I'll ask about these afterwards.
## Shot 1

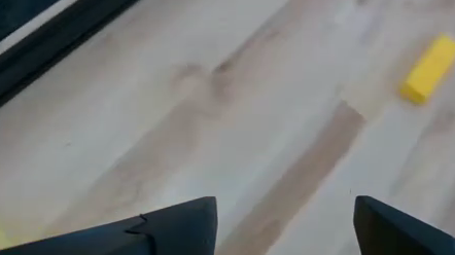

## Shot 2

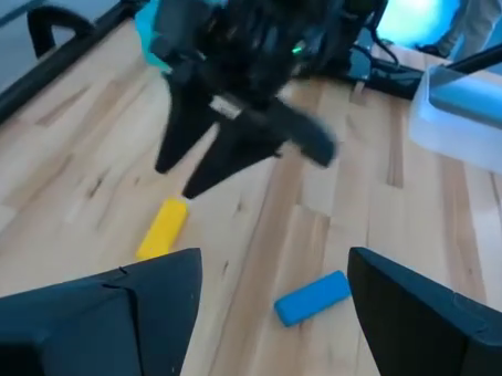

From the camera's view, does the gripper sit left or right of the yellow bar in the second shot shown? right
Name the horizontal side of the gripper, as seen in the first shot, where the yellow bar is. right
